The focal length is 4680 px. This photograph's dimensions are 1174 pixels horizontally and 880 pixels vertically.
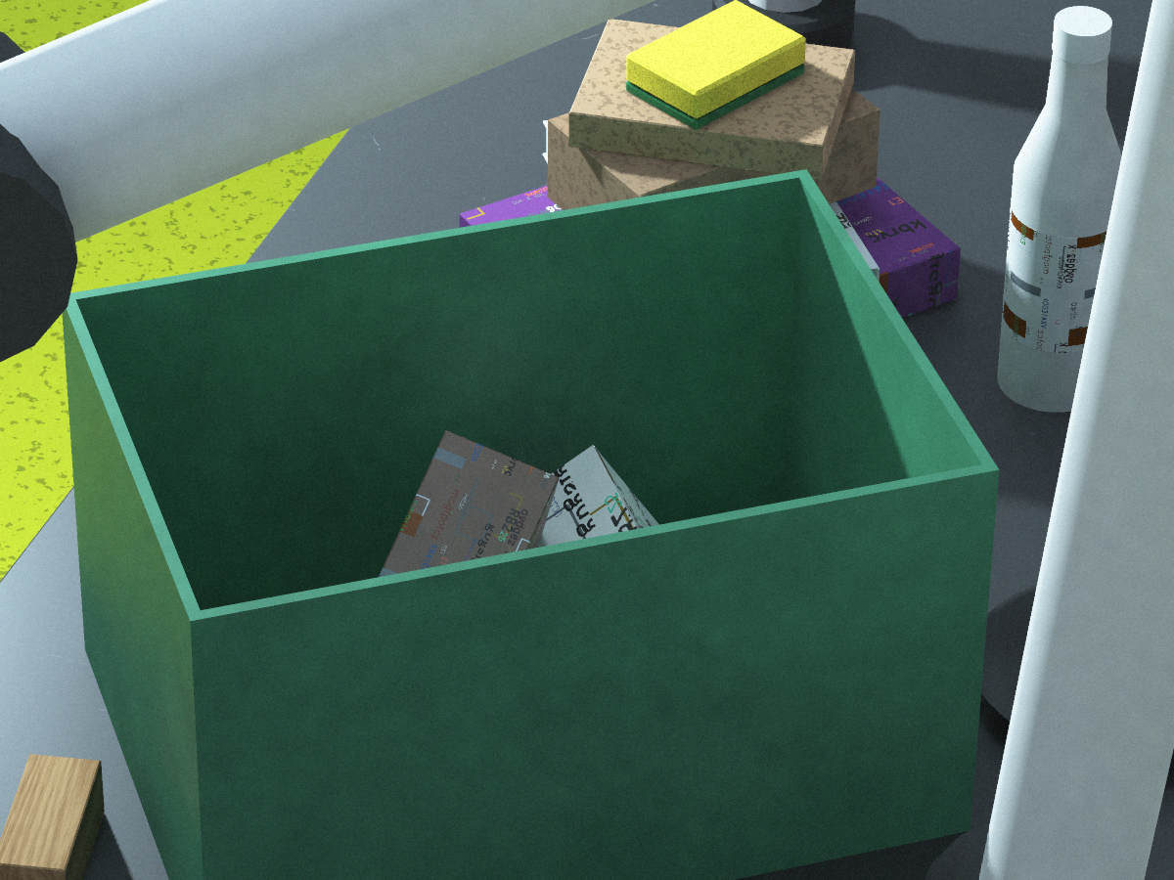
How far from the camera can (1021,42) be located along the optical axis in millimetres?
2853

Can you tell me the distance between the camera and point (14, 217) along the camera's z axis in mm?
1633

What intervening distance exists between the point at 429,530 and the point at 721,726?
0.561 ft

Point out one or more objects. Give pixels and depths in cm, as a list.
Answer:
- bottle [1060,219]: 247.3 cm

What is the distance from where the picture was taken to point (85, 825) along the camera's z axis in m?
2.232

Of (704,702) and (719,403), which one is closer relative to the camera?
(704,702)

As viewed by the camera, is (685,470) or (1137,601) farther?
(685,470)

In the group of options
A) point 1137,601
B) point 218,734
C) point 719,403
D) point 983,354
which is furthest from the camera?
point 983,354

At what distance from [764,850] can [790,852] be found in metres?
0.014

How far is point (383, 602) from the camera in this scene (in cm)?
207.4

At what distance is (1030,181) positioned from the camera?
2473 mm

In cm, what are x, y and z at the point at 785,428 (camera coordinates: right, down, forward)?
(10.3, -0.6, 242.5)

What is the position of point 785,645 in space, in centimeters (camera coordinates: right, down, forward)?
(9.2, 9.5, 216.3)

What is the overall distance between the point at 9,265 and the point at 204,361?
2.104 ft

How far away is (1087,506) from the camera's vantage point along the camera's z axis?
6.181 ft

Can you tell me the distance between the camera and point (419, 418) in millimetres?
2347

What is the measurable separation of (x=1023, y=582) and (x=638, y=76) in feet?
1.163

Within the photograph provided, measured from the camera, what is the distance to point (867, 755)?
7.287 feet
